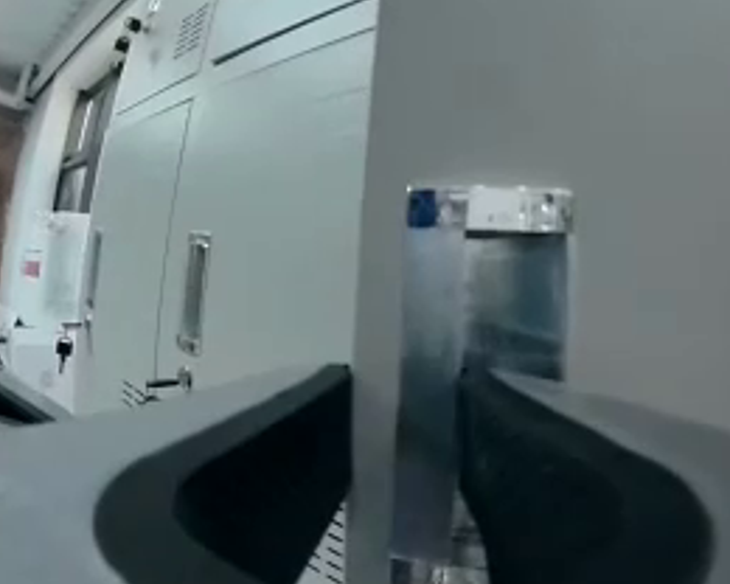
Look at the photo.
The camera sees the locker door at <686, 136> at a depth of 9.4 cm.
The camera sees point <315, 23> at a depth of 29.4 cm.
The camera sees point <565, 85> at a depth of 10.0 cm.
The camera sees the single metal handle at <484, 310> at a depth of 11.1 cm.
